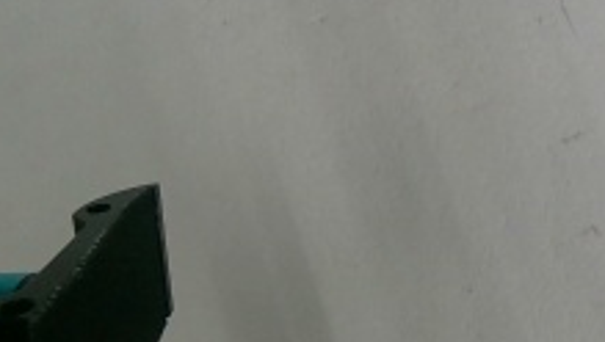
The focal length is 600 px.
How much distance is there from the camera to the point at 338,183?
0.169 meters

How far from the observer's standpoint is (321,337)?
164 mm

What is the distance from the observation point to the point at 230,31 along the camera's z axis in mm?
172

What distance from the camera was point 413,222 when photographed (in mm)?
169

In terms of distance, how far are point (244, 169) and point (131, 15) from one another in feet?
0.177

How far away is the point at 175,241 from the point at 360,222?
5.1cm

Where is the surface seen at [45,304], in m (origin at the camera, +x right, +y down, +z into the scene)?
(-0.027, 0.014, 0.066)

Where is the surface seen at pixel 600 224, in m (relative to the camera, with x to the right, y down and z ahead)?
(0.088, 0.016, 0.171)

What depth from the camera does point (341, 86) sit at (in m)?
0.172

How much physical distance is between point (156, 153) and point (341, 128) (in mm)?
52

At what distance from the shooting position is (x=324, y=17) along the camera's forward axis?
174 millimetres

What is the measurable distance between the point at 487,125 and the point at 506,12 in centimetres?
3.5

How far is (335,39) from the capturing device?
17.3cm

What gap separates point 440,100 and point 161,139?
80 mm

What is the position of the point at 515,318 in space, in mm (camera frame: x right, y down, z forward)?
(61, 42, 167)

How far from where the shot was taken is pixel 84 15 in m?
0.171

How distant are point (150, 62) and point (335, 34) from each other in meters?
0.053

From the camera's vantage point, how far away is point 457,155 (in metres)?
0.171
